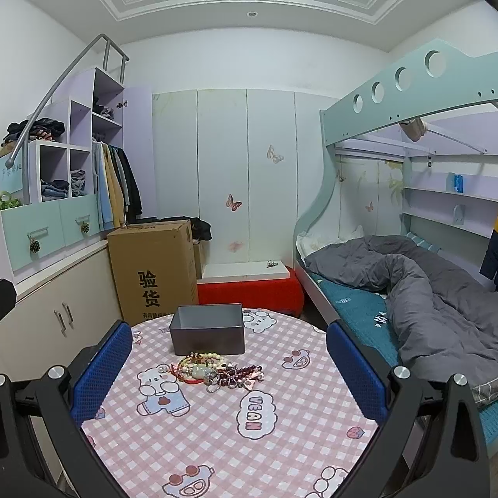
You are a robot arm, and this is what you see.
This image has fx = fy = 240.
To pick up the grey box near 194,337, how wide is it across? 0.141 m
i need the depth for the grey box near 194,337 0.441 m
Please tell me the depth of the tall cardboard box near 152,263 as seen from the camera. 1.259 m
